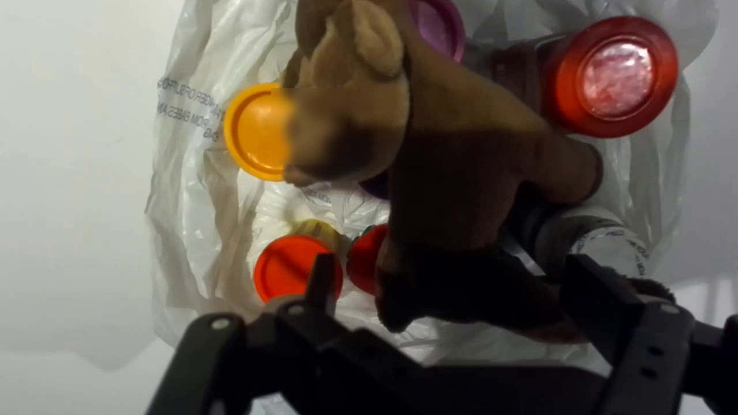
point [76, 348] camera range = 336 millimetres
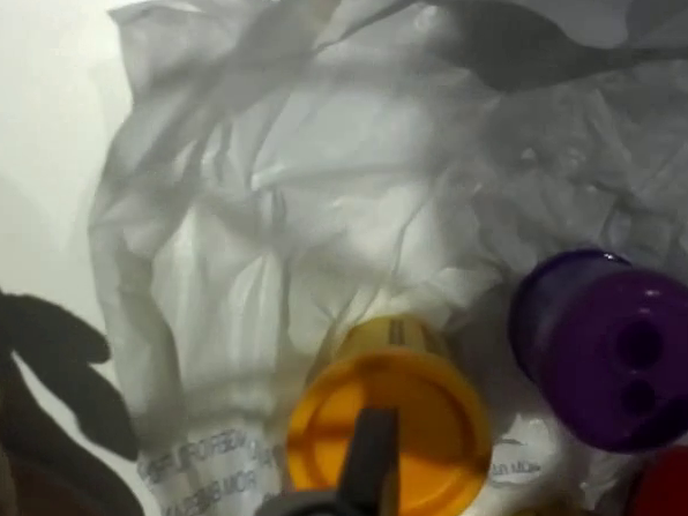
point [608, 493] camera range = 255 millimetres
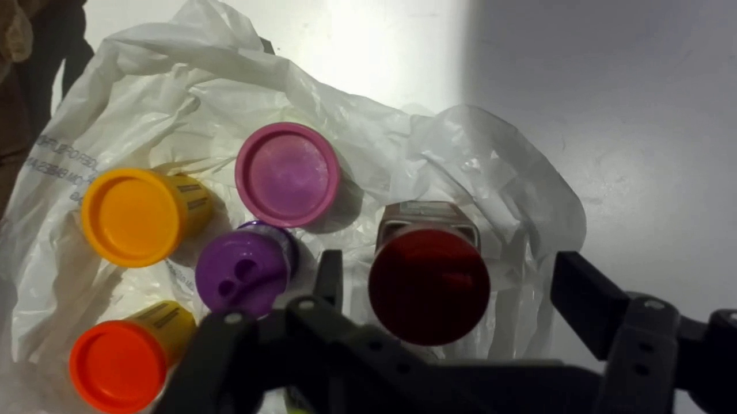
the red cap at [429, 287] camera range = 149 millimetres
